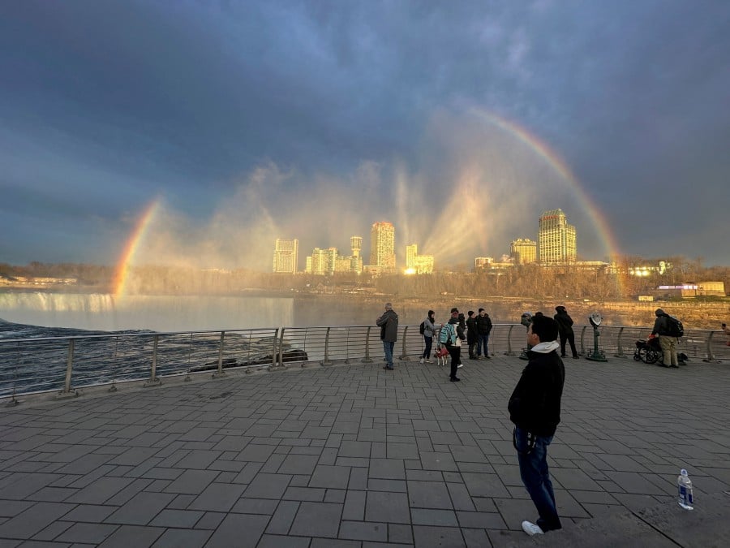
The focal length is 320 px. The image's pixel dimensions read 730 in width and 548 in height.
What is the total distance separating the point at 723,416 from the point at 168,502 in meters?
9.24

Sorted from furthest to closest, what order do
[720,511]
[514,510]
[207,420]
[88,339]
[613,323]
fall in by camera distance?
[613,323], [88,339], [207,420], [514,510], [720,511]

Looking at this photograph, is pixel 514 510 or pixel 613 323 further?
pixel 613 323

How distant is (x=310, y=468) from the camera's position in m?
4.02

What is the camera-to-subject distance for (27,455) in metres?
4.24

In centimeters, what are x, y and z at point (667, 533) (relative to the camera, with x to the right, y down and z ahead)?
(207, 178, 222)

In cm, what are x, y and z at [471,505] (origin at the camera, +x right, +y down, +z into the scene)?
(110, 237, 333)

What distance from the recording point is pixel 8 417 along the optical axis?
547cm

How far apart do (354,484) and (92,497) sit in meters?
2.74

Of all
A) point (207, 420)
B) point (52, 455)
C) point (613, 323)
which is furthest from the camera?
point (613, 323)

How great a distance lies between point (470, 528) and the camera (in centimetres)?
299

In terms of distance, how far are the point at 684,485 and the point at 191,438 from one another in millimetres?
5653

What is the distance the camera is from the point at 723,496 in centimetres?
311

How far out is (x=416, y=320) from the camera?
5866 cm

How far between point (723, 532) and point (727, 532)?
0.03 m

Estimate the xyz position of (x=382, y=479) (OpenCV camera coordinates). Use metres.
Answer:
(0.20, 2.40, 3.80)

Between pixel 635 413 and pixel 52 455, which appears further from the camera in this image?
pixel 635 413

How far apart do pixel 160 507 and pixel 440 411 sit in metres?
4.60

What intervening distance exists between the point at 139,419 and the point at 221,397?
151 cm

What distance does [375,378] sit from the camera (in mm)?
8688

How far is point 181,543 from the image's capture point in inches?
108

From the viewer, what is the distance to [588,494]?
355 cm

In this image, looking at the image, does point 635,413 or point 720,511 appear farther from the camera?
point 635,413
